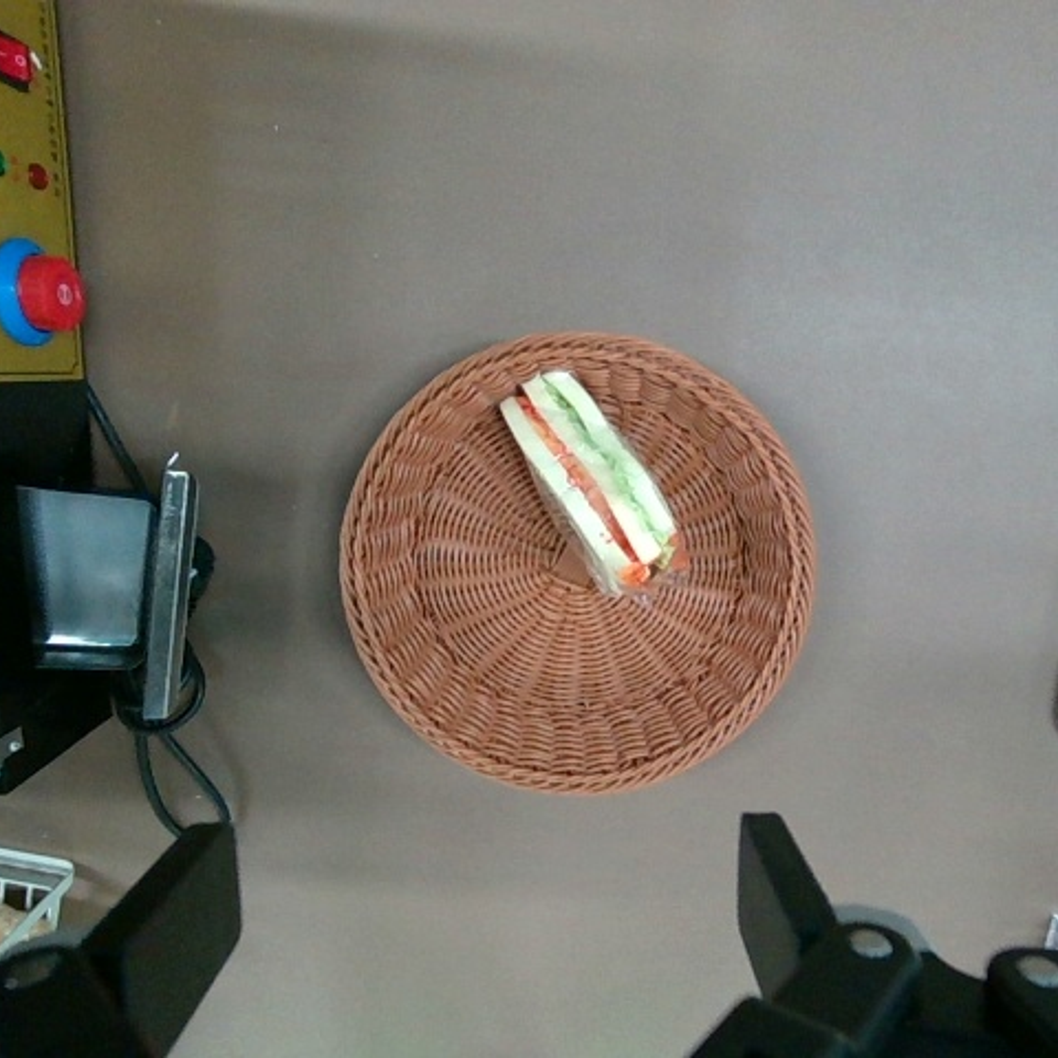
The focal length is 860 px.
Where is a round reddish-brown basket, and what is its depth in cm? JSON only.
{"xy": [468, 664], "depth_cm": 58.1}
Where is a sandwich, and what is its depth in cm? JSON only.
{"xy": [589, 483], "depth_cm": 46.8}
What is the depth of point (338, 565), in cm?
58.1
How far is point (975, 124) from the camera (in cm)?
53.3
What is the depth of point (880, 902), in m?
0.644
